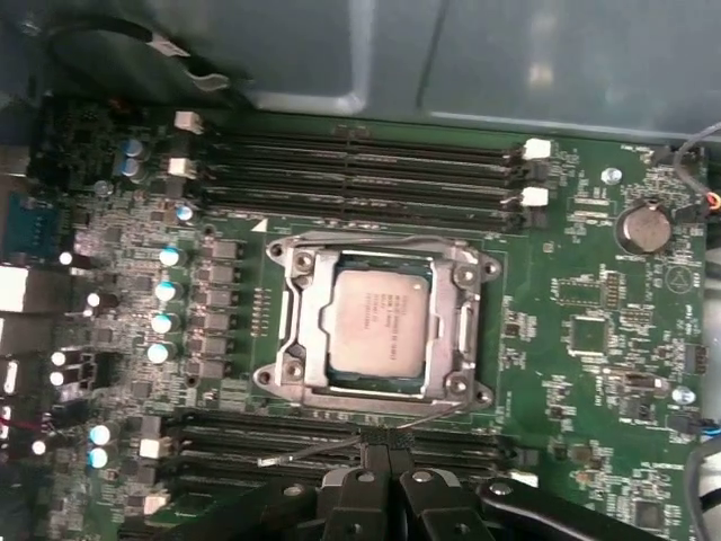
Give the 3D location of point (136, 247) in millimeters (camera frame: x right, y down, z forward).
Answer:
(-101, -13, 201)

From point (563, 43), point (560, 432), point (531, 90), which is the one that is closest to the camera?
point (563, 43)

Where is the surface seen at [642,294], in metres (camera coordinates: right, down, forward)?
(0.127, 0.008, 0.198)

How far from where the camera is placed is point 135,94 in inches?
7.80

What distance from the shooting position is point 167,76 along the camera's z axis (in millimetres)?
184

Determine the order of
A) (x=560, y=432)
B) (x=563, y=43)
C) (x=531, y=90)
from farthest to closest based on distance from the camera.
(x=560, y=432) → (x=531, y=90) → (x=563, y=43)

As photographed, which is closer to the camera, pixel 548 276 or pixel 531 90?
pixel 531 90

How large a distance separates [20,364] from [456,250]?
191mm

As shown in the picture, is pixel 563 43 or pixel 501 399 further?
pixel 501 399

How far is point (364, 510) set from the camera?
94mm

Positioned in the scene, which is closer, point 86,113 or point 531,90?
point 531,90

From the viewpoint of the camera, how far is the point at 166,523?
0.613 ft

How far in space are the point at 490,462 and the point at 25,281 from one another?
0.660 ft

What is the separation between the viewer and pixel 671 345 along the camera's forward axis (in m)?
0.196

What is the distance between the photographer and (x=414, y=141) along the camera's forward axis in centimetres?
20.3

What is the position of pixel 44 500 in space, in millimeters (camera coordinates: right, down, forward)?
(-138, 98, 192)

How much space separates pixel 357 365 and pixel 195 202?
100 mm

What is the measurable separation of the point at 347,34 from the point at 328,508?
14.5cm

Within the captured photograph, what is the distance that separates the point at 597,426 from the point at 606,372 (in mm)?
24

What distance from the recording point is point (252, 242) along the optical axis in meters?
0.201

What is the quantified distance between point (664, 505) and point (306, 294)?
180 millimetres

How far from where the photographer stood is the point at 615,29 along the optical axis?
0.133 m

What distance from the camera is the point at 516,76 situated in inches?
6.44
